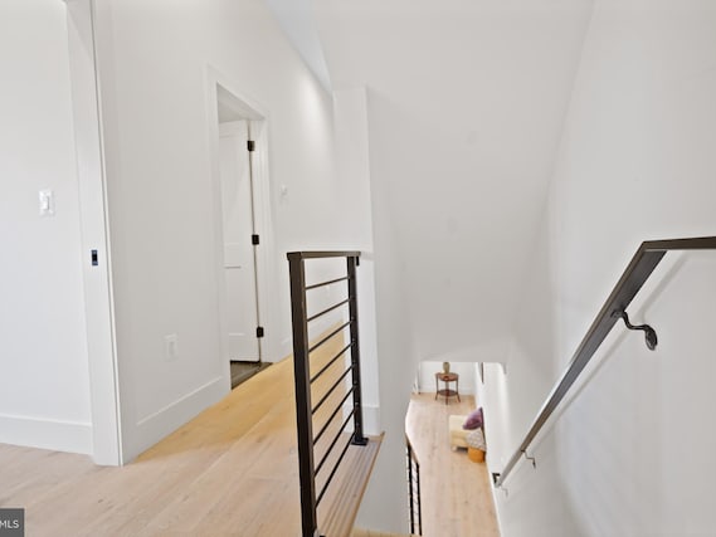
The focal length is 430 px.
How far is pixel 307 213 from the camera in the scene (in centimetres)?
435

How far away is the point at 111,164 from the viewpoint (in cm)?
183

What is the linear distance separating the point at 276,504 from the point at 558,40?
88.2 inches

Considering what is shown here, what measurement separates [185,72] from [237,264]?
1.51m

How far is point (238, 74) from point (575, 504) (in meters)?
3.30

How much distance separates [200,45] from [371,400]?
2.32m

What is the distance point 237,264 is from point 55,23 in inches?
77.2

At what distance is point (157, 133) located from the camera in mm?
2174

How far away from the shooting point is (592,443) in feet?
6.10

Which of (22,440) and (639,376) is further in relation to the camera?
(22,440)

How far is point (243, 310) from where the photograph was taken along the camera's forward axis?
136 inches

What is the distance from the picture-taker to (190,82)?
8.11ft

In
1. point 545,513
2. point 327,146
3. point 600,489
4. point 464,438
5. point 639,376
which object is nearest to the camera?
point 639,376

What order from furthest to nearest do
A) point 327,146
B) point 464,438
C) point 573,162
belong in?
point 464,438 → point 327,146 → point 573,162

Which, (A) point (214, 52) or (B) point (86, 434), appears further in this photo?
(A) point (214, 52)

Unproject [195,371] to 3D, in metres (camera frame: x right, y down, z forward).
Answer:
(-0.92, 0.58, 2.39)

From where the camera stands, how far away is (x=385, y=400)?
237 cm

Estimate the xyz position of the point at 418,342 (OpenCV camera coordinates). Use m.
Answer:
(0.52, 0.65, 3.76)

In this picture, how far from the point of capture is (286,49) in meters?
4.06

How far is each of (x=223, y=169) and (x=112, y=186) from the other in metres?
1.70

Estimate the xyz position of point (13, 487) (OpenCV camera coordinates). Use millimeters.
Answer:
(-1376, 873, 1653)

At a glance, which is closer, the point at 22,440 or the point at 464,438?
the point at 22,440

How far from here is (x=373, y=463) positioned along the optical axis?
1.93m
